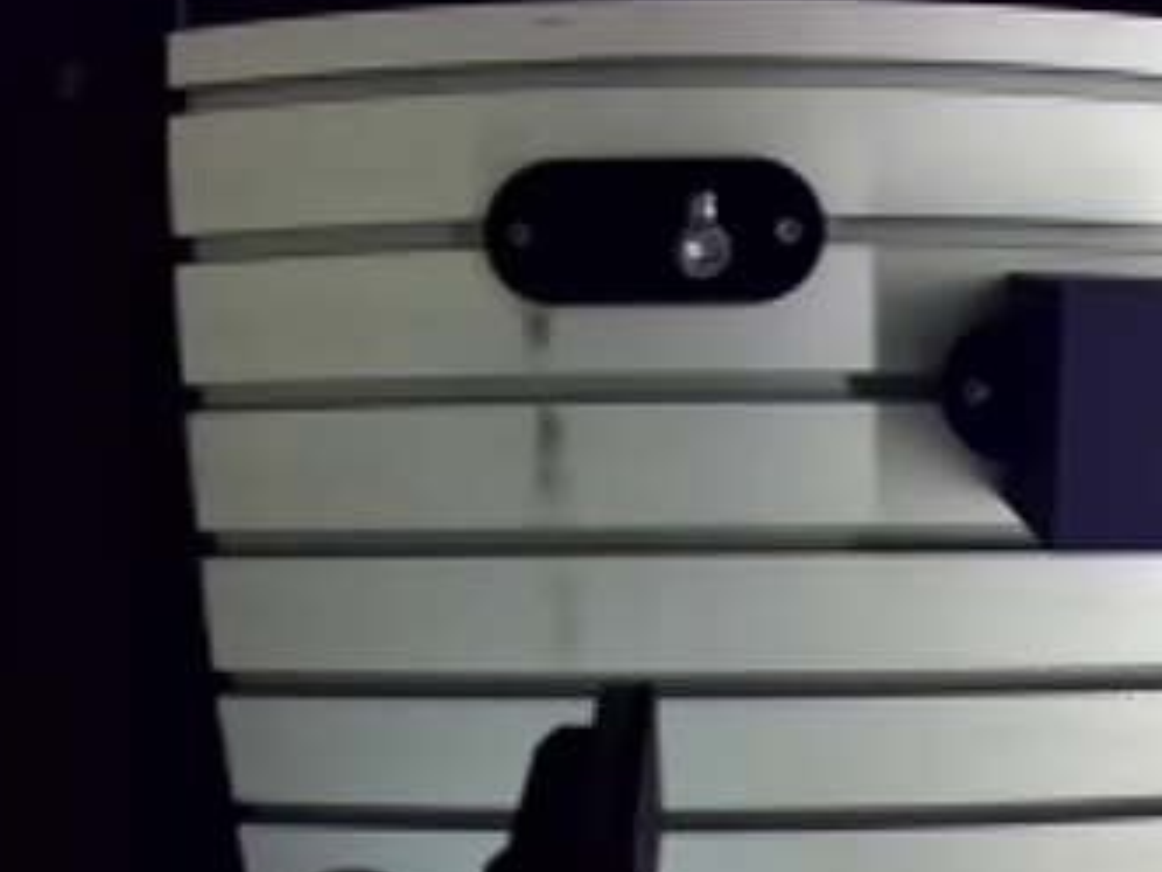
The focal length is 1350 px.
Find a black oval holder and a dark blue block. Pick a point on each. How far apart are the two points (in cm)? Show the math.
Black oval holder: at (656, 232), depth: about 40.1 cm
Dark blue block: at (1142, 414), depth: about 35.9 cm
Offset across the image: about 14.9 cm
Depth offset = 40.1 - 35.9 = 4.2 cm
Distance = sqrt(offset across the image^2 + depth offset^2) = sqrt(14.9^2 + 4.2^2) = 15.5 cm
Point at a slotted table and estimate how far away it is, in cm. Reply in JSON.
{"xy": [677, 625], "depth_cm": 44.5}
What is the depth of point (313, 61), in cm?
39.5
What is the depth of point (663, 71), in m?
0.41
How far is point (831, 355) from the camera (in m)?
0.42
